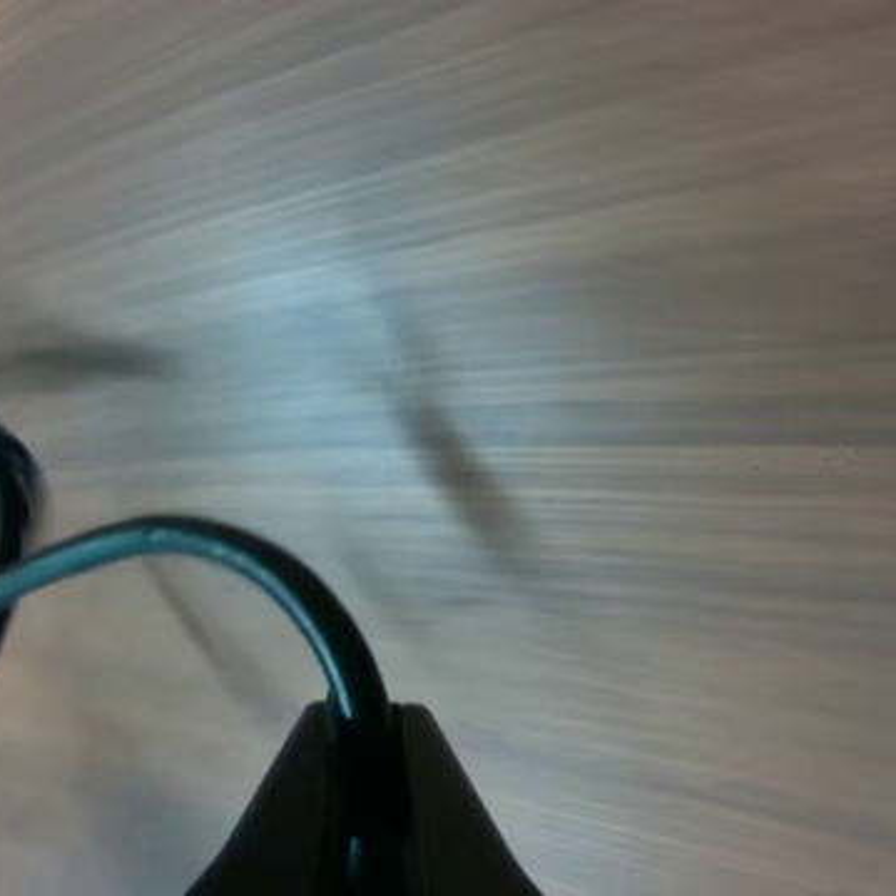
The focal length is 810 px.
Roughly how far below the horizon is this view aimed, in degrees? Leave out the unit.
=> 60
